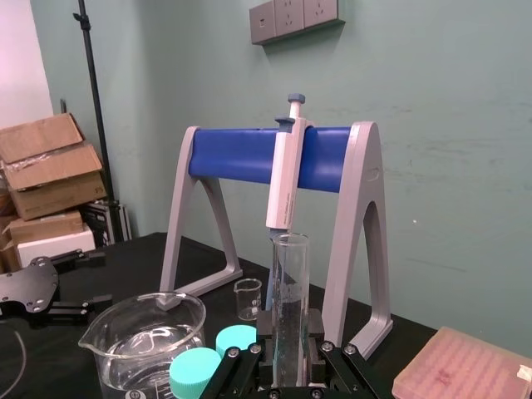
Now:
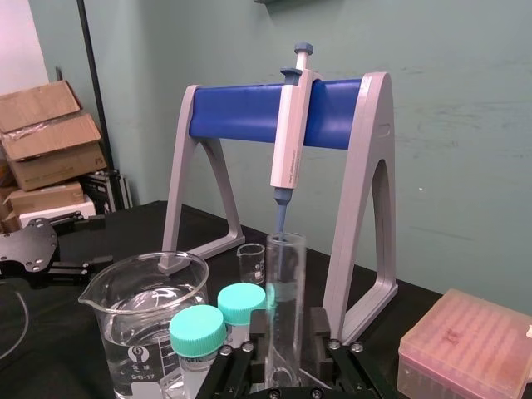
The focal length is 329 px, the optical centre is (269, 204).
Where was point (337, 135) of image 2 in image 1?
[328, 178]
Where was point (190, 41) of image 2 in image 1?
[191, 77]
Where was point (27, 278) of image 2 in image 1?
[26, 318]
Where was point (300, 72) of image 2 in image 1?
[293, 120]
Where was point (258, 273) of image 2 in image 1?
[254, 309]
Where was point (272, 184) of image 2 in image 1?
[267, 224]
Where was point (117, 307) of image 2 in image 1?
[115, 348]
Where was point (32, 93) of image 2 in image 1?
[36, 125]
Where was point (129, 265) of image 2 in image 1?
[128, 306]
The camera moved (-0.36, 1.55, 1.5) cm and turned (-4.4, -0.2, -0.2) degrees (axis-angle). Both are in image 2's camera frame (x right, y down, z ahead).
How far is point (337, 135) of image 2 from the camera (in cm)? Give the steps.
In image 1: (328, 178)
Lens distortion: small
Without the rotation = (328, 178) rotated by (4.4, 0.2, 0.2) degrees = (330, 153)
Disparity in y = 153 - 135 = 18 px
Pixels from centre = 153 - 204 = -51 px
Depth = (focal length * move down - pixels from centre * move ahead) / disparity = (329 * 1.55 - (-51) * 1.5) / 18 = (509.95 - (-76.5)) / 18 = 586.45 / 18 = 32.6 cm
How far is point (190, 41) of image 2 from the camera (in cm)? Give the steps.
In image 1: (191, 77)
Lens distortion: small
Without the rotation = (191, 77) rotated by (4.4, 0.2, 0.2) degrees = (190, 47)
Disparity in y = 47 - 41 = 6 px, too small to triangulate
Depth ≈ 107.8 cm
